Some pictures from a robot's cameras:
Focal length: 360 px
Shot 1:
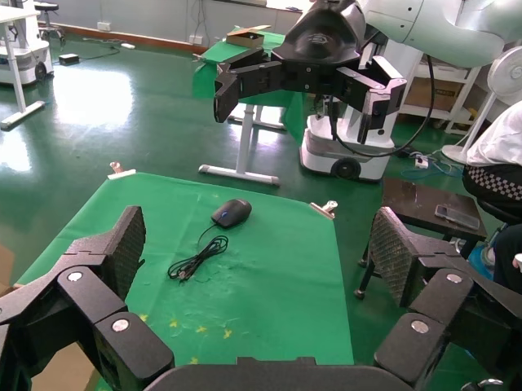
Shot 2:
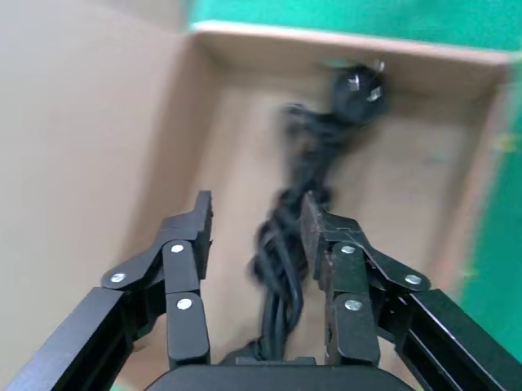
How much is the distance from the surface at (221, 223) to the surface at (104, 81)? 0.18 m
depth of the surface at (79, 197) 0.31 m
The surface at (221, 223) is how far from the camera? 0.26 m
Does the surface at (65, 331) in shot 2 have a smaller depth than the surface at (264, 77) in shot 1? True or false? true
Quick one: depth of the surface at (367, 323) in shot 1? 1.50 m
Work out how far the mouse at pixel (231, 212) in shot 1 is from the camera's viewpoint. 0.82 m
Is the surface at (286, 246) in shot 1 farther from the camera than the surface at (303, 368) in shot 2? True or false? true
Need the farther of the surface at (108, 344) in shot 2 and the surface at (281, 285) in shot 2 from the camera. the surface at (281, 285) in shot 2
